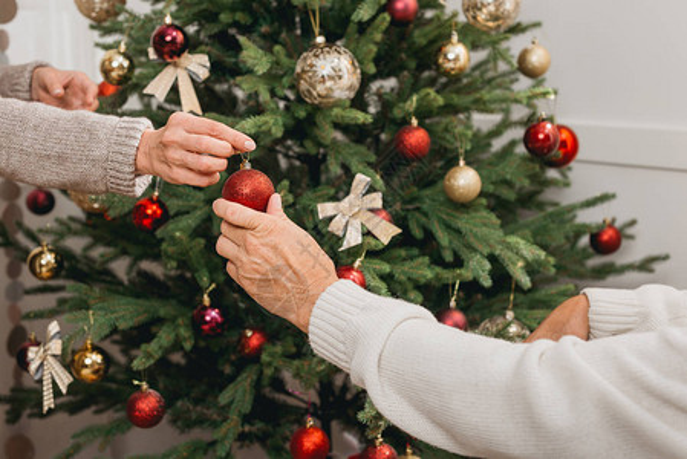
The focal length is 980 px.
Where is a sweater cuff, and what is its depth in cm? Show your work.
Position in the image: (126, 158)
Edge pixels: (123, 193), (130, 118)
Size in pixels = √((130 - 123)² + (193 - 118)²) = 75 px
Real size ≈ 9.2 cm
Distance = focal length · real size / size in pixels = 980 · 9.2 / 75 = 120.2 cm
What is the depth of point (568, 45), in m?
1.954
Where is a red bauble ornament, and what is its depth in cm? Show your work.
Position in the image: (248, 188)
Edge pixels: (227, 181), (271, 195)
Size in pixels = √((271 - 227)² + (195 - 181)²) = 46 px
Real size ≈ 5.3 cm
Distance = focal length · real size / size in pixels = 980 · 5.3 / 46 = 112.9 cm
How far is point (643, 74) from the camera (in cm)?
182.6
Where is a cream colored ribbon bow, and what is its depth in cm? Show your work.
Position in the image: (49, 364)
Edge pixels: (49, 407), (51, 322)
Size in pixels = √((51 - 49)² + (407 - 322)²) = 85 px
Real size ≈ 13.7 cm
Distance = focal length · real size / size in pixels = 980 · 13.7 / 85 = 158.0 cm
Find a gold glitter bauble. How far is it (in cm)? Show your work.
Position in the image: (326, 74)
Edge pixels: (296, 65), (358, 83)
Size in pixels = √((358 - 296)² + (83 - 65)²) = 65 px
Real size ≈ 9.5 cm
Distance = focal length · real size / size in pixels = 980 · 9.5 / 65 = 143.2 cm
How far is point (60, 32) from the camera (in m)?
2.123
